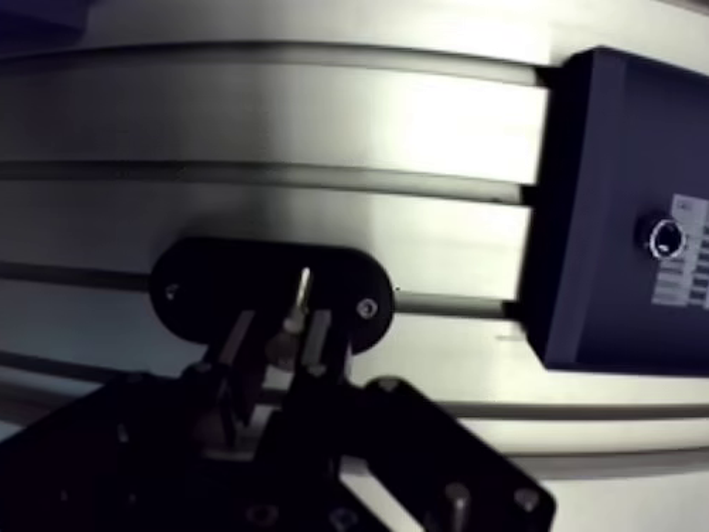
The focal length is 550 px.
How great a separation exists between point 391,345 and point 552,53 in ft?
0.47

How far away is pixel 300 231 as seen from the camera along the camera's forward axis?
0.22 meters

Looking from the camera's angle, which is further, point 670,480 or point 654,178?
point 670,480

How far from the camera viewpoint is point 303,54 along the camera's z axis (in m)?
0.21

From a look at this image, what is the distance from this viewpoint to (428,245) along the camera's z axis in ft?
0.73

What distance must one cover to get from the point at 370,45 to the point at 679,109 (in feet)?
0.44

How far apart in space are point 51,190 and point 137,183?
0.05 m

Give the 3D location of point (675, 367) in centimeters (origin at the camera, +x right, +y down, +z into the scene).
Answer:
(13.8, 4.3, 20.1)

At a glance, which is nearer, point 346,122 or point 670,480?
point 346,122

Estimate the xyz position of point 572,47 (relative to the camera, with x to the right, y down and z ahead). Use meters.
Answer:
(0.088, -0.091, 0.197)

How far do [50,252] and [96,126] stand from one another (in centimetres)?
6.4

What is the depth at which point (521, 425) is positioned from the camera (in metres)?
0.24

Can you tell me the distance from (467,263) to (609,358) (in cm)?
7.4

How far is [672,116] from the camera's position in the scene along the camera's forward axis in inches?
7.73

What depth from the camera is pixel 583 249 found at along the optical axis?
0.614ft

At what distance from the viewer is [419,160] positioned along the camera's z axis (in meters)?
0.21

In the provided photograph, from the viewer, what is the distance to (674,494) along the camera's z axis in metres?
0.24

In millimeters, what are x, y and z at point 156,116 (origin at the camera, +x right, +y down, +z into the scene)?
(-84, -63, 212)

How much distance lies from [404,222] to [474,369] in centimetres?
7.3

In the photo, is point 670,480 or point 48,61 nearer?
point 48,61

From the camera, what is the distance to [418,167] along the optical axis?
21.3 cm
